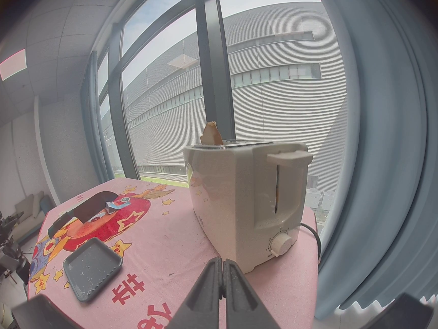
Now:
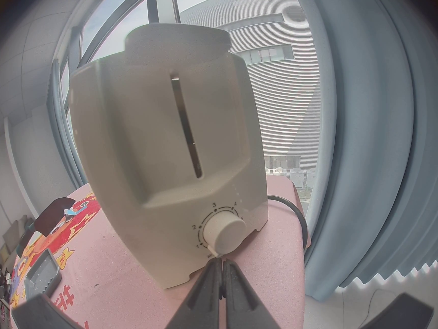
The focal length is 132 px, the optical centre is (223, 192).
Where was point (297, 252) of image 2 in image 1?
[314, 260]
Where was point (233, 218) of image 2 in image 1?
[288, 236]
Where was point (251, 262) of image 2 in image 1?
[288, 262]
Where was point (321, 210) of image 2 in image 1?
[332, 235]
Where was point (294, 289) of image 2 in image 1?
[312, 279]
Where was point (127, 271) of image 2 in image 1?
[200, 264]
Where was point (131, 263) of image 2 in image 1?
[202, 259]
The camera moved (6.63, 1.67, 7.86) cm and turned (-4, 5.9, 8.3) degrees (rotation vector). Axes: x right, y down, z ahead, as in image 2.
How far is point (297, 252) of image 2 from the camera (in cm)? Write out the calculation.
Match in image 1: (314, 260)
Lens distortion: too large to triangulate
Estimated depth ≈ 10.5 cm
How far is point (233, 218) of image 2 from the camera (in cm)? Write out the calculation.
Match in image 1: (288, 236)
Lens distortion: too large to triangulate
Estimated depth ≈ 8.6 cm
